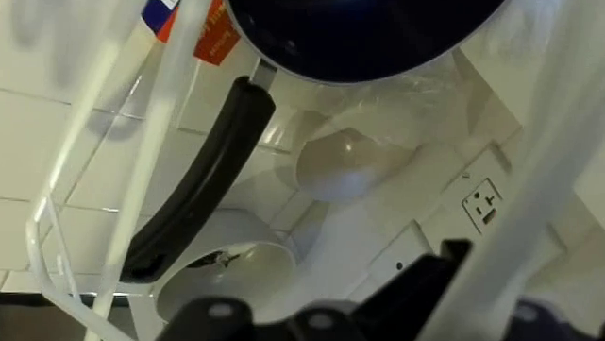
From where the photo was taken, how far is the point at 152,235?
16.63 inches

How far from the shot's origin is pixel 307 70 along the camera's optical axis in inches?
16.14

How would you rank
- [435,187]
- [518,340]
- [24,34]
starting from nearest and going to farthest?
[518,340]
[24,34]
[435,187]

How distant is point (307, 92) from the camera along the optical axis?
1.867ft

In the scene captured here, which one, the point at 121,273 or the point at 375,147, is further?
the point at 375,147

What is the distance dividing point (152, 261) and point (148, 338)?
582mm

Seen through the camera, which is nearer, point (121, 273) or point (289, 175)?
point (121, 273)

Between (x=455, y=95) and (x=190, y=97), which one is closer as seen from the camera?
(x=455, y=95)

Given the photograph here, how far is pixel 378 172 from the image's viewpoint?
26.03 inches

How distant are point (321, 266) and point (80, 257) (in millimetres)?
245

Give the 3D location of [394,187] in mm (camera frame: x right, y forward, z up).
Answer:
(89, 670, -17)

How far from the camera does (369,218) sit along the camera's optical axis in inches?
27.23

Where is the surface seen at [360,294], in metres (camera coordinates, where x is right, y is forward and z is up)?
(0.058, 0.687, -0.124)

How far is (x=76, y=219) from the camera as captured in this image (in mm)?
638

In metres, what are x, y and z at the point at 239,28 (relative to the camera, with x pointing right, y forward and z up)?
(-0.033, 0.362, 0.073)

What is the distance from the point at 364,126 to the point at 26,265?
0.351 metres

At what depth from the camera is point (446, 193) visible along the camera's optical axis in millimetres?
620

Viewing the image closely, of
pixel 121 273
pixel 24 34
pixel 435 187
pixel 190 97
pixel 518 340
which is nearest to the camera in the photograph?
pixel 518 340

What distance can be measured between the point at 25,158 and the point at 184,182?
0.211 meters

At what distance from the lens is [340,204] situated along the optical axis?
0.726 m

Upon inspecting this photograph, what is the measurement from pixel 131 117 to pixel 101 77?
56 millimetres

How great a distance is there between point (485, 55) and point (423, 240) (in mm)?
230

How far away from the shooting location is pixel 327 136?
24.83 inches
